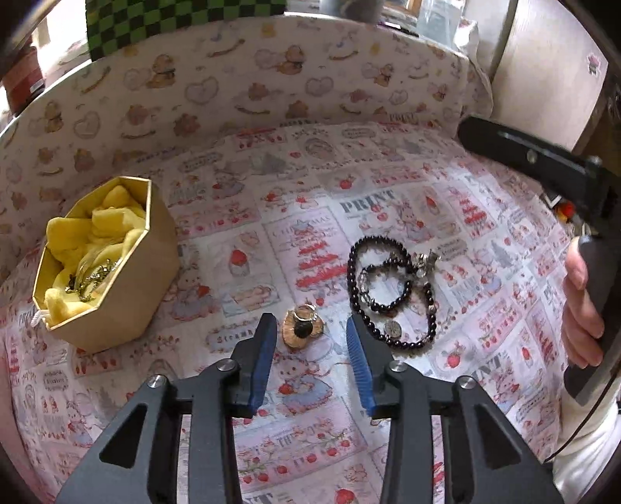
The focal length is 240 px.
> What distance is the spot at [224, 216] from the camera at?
Looks like 0.17 m.
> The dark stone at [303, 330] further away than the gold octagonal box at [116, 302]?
yes
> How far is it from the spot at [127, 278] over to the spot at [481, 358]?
Roughly 0.22 m.
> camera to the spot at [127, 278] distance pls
I'd say 0.09 m.
